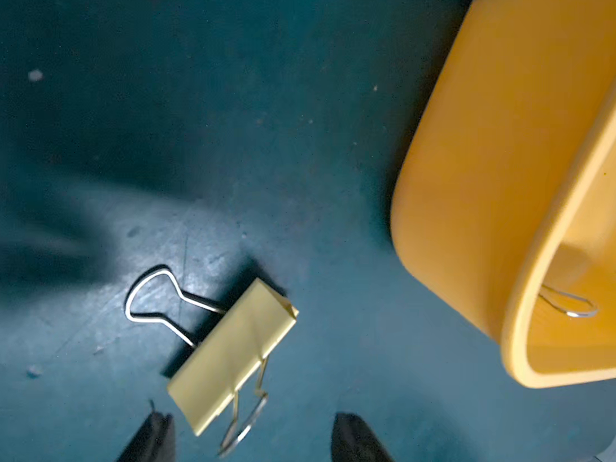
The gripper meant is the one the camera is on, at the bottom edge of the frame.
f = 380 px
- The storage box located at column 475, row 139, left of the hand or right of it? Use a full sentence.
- The lateral correction needed for the storage box located at column 475, row 139 is to the right.
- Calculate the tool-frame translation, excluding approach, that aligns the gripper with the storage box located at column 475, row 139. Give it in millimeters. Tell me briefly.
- The gripper should go 69 millimeters right and 56 millimeters up.
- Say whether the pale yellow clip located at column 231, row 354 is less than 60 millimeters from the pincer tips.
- Yep.
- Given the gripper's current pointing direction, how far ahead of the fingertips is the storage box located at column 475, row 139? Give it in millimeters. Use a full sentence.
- The storage box located at column 475, row 139 lies ahead of the gripper tips, along the gripper axis, by 54 millimeters.
